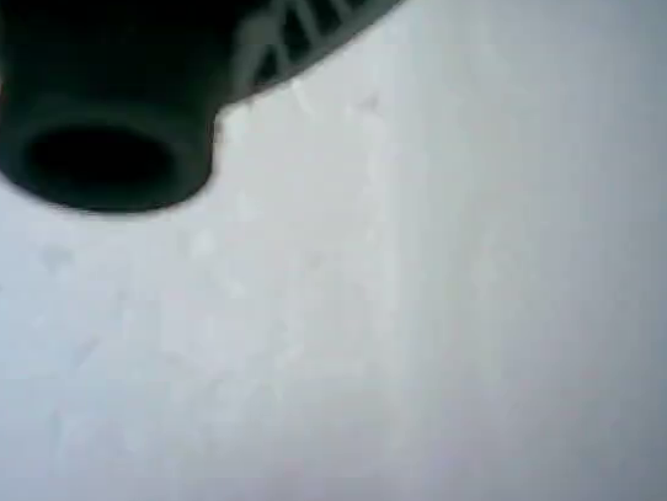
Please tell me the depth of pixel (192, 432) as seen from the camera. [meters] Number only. 0.247
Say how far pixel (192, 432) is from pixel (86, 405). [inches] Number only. 1.9
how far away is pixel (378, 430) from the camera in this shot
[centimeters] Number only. 24.9
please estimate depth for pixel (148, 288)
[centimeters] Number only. 23.1
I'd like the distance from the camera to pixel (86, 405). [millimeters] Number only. 242
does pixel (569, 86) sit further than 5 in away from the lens Yep.
